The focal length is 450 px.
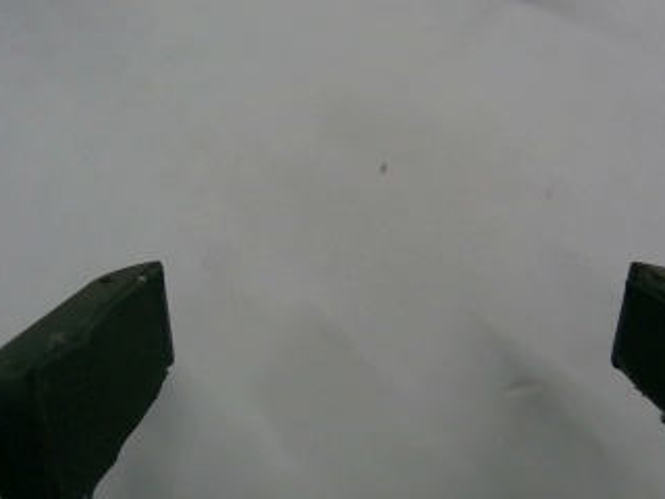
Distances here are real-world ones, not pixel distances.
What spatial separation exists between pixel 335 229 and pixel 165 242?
0.051m

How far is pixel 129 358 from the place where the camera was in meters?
0.074

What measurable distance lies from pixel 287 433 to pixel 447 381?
42 millimetres

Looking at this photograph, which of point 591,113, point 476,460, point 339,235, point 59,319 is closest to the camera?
point 59,319

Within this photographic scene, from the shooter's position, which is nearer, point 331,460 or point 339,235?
point 331,460

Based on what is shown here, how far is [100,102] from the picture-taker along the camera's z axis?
0.544 feet

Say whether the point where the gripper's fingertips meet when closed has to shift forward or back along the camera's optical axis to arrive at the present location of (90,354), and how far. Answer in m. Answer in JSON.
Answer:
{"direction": "back", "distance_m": 0.047}

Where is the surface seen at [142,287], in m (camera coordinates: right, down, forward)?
(-0.032, 0.007, 0.078)

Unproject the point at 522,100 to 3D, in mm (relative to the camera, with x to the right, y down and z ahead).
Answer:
(69, -54, 160)

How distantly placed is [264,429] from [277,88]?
0.117 m

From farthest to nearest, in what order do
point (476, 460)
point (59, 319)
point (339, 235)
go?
point (339, 235) > point (476, 460) > point (59, 319)

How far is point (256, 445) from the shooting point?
108mm

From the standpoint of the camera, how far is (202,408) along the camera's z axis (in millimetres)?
113

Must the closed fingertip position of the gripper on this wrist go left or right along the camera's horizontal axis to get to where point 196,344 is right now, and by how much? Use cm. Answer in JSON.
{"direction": "left", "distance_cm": 4.9}

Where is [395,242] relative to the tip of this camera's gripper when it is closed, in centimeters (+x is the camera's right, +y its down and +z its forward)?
(0.6, -0.9, 2.2)

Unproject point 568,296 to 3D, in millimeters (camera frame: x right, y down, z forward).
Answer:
(66, 13, 124)

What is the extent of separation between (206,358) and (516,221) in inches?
3.85

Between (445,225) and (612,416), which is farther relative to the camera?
(445,225)

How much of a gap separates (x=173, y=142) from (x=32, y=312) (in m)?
0.067

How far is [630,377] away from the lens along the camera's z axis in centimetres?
7.9

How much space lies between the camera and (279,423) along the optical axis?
0.111 metres

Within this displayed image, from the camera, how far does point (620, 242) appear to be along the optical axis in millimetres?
131

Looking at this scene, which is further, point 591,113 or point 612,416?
point 591,113

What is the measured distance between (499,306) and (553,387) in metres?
0.024

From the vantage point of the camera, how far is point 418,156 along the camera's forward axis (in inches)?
5.87

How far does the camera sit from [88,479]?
0.064m

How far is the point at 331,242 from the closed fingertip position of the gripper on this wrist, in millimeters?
28
